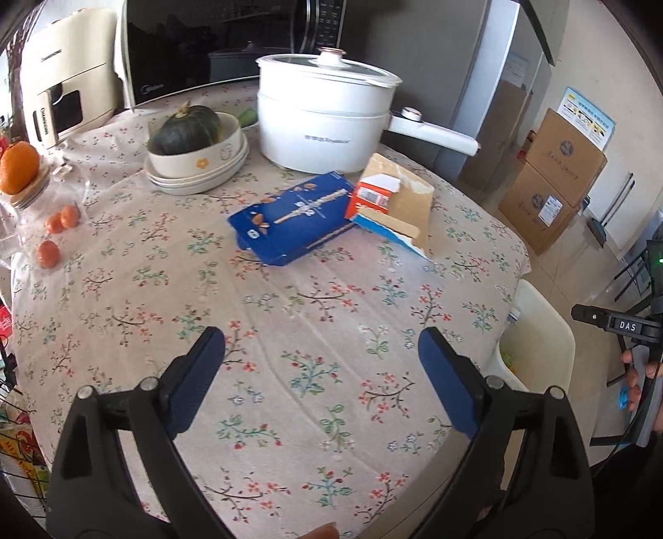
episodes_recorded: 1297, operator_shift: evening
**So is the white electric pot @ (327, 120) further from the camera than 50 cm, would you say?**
no

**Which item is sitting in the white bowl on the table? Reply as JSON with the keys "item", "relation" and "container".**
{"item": "dark green squash", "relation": "in", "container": "white bowl"}

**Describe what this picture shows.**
A robot gripper is open over a table with a flower-patterned cloth, which holds a white pot, a dark green squash in a bowl, a blue packet and an opened carton, with an appliance and cardboard boxes behind.

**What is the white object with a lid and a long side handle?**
A cooking pot

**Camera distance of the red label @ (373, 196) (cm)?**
33.1 cm

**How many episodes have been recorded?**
1297 episodes

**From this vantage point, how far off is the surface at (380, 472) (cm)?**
15.8 cm

